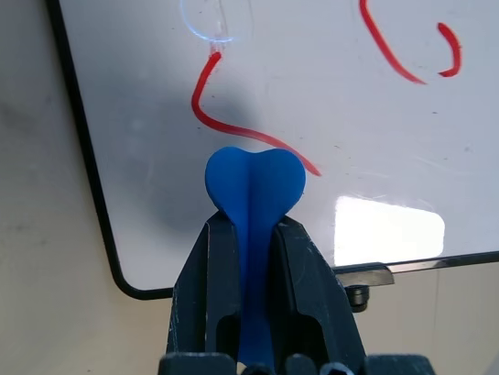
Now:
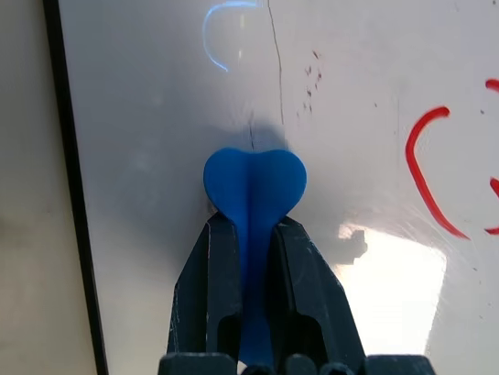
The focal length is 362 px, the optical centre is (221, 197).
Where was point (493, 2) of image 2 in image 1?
out of view
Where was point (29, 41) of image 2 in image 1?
out of view
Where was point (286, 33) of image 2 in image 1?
out of view
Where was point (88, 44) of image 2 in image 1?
out of view
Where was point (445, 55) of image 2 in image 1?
out of view
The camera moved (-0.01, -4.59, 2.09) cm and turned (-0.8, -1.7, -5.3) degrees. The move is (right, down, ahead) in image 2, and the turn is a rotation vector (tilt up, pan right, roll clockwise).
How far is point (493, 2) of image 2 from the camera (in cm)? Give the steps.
In image 1: out of view, so can't triangulate
Estimated depth ≈ 10.9 cm
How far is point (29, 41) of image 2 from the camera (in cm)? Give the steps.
In image 1: out of view, so can't triangulate
Estimated depth ≈ 11.2 cm
